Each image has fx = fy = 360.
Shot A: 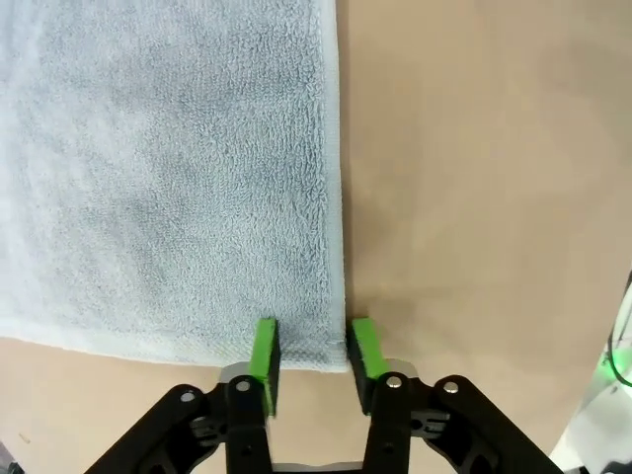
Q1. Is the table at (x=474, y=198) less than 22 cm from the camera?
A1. yes

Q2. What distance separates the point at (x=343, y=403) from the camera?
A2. 17.0 cm

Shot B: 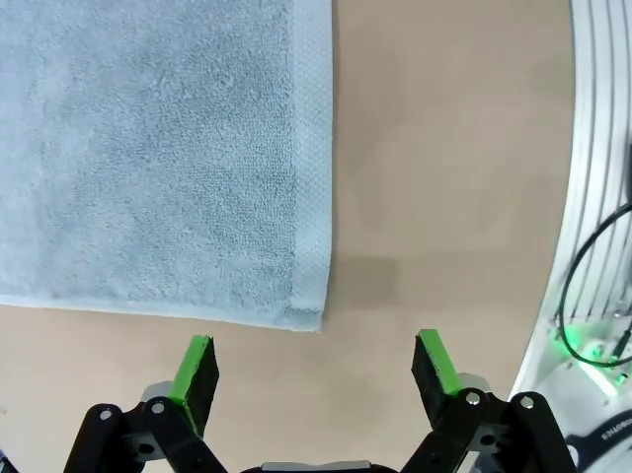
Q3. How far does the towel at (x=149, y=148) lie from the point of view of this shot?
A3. 16.0 cm

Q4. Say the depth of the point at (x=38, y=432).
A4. 26.5 cm

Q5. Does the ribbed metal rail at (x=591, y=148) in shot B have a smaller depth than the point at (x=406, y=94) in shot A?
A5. no

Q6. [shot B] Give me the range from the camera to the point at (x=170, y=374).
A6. 21.2 cm

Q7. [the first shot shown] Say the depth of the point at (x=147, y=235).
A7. 14.6 cm

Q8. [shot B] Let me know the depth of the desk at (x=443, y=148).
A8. 15.7 cm

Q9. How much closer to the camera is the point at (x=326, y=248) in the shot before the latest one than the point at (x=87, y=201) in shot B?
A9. 3.0 cm

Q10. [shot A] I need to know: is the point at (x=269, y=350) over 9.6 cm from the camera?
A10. yes

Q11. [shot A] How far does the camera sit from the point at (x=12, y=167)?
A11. 14.0 cm

